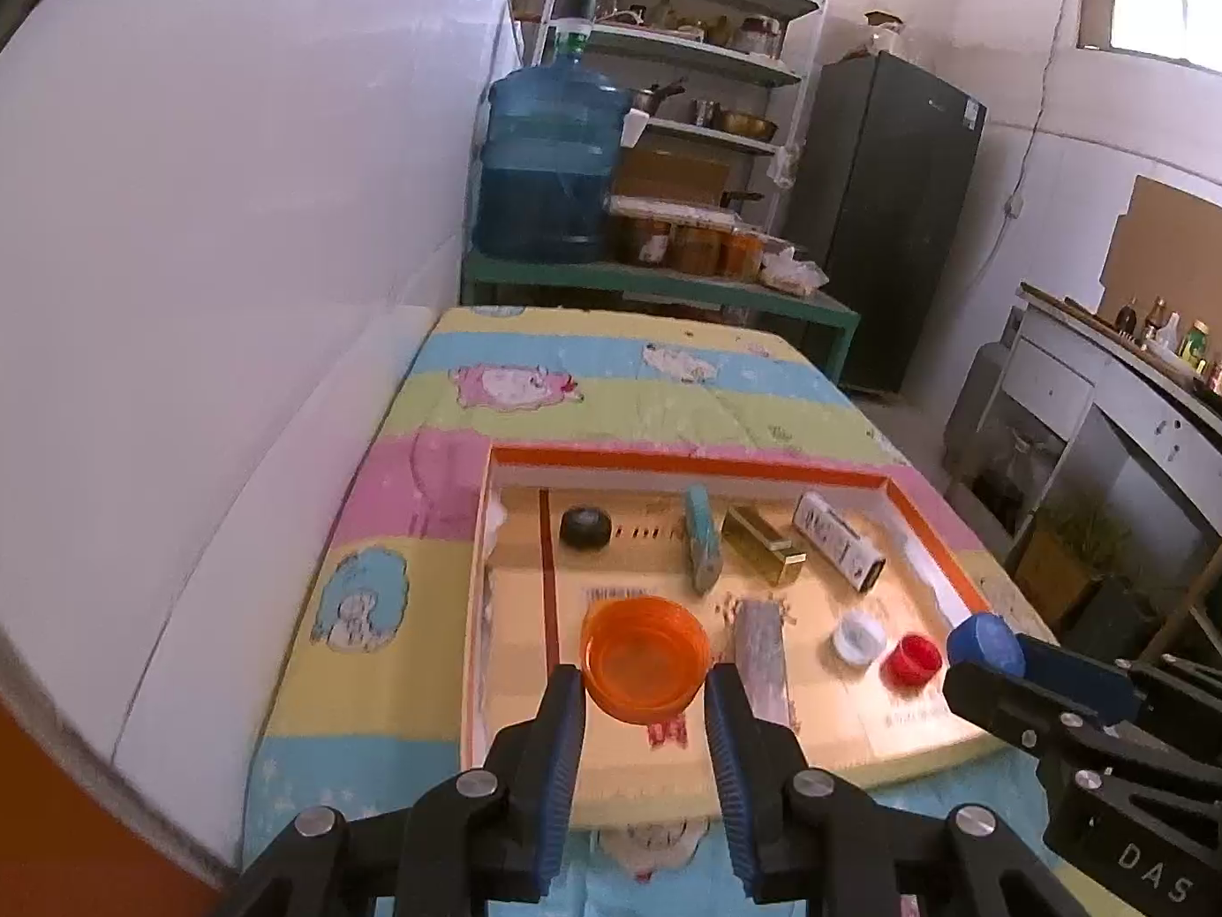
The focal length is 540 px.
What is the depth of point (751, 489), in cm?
37.9
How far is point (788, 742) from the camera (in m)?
0.092
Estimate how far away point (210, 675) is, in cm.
15.3
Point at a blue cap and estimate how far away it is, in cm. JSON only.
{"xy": [984, 638], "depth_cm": 14.9}
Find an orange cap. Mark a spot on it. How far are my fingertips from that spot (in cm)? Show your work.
Where the fingertips would meet: at (646, 680), depth ≈ 13.1 cm
Orange cap: at (645, 654), depth ≈ 12.7 cm
Ahead = object depth - fingertip depth = 12.7 - 13.1 = -0.4 cm
Right of the fingertips ≈ 0.0 cm
Down from the fingertips ≈ -0.8 cm
Straight-line distance = √(ahead² + right² + down²) = √((-0.4)² + 0.0² + (-0.8)²) = 0.9 cm
